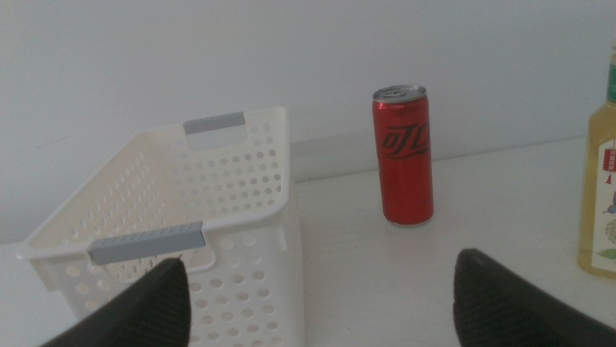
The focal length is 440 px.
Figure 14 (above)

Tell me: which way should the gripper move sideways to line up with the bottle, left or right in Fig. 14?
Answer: right
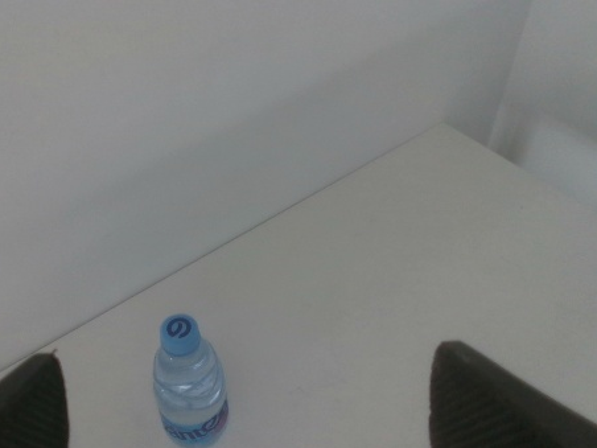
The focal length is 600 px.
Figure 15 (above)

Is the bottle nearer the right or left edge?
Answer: left
